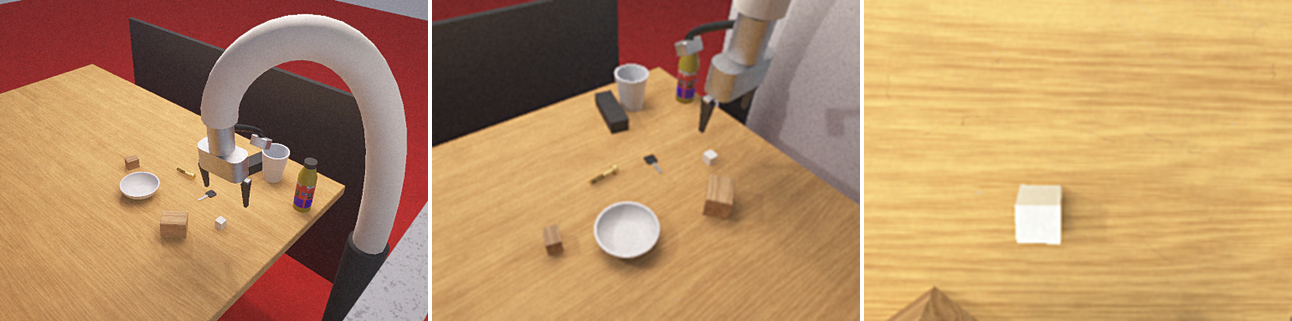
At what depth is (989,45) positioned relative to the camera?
6.92 inches

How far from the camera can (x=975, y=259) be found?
0.220 meters

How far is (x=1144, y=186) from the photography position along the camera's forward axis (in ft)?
0.665

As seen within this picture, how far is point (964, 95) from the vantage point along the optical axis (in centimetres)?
18.4

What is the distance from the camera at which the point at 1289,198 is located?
8.11 inches

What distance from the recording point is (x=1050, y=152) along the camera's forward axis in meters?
0.195

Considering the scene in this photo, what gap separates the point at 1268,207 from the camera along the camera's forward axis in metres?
0.208
